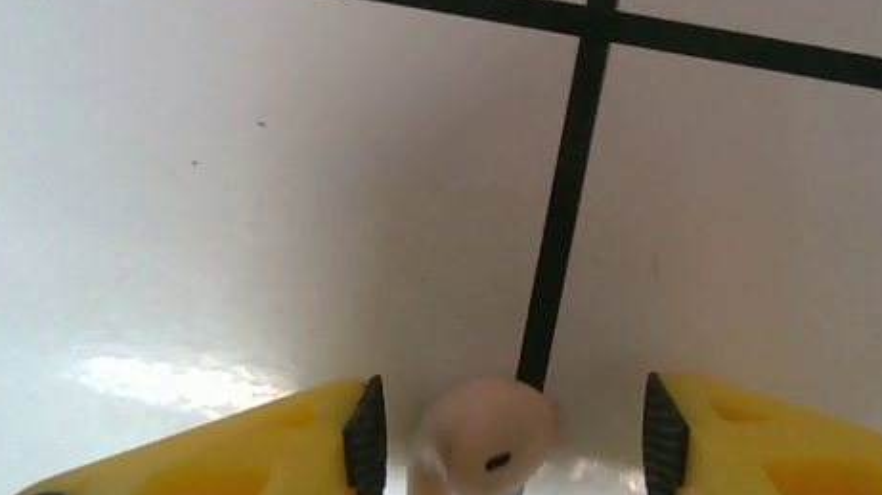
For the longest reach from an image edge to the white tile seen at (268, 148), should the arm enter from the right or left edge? Right.
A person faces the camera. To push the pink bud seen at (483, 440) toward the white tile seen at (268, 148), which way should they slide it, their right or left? Right.
